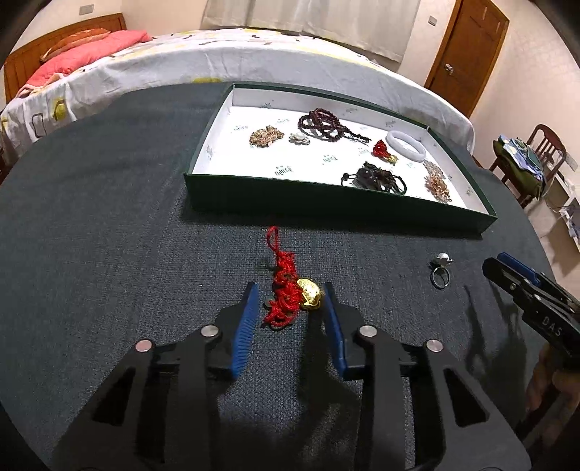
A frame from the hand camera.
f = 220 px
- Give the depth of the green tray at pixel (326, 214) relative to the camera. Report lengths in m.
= 0.165
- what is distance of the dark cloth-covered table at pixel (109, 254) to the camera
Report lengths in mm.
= 119
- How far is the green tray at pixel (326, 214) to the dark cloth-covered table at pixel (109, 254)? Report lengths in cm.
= 16.4
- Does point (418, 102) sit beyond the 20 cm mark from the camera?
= yes
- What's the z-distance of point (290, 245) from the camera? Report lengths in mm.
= 152
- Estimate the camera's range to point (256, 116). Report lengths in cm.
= 25.9
